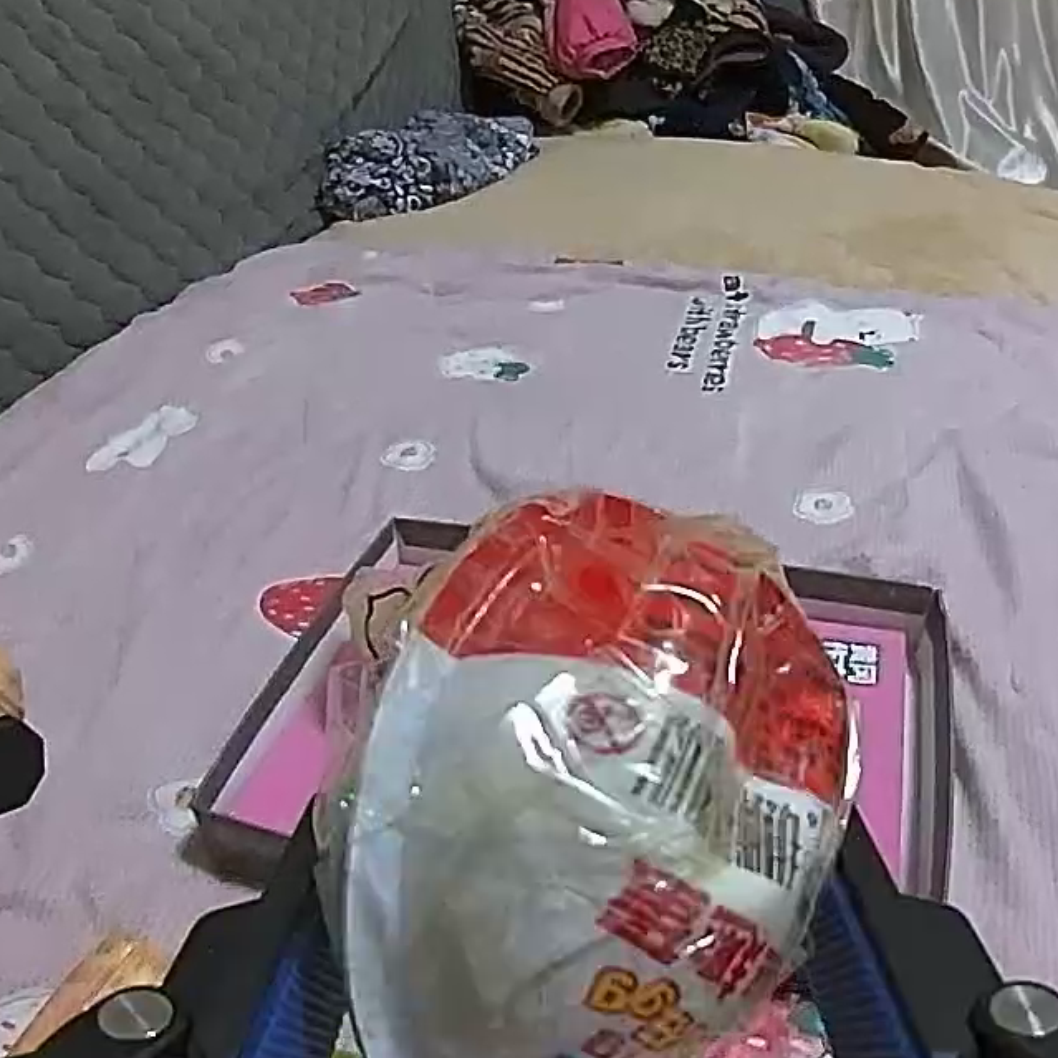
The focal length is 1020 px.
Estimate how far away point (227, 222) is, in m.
1.129
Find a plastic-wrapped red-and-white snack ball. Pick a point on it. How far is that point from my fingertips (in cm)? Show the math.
Where the fingertips would meet: pixel (593, 834), depth ≈ 12.9 cm
Plastic-wrapped red-and-white snack ball: pixel (595, 818), depth ≈ 8.3 cm
Ahead = object depth - fingertip depth = 8.3 - 12.9 = -4.6 cm
Right of the fingertips ≈ 0.0 cm
Down from the fingertips ≈ -1.4 cm
Total distance = √(ahead² + right² + down²) = √((-4.6)² + 0.0² + (-1.4)²) = 4.8 cm
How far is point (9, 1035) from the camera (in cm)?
30.7
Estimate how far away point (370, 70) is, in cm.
139.2
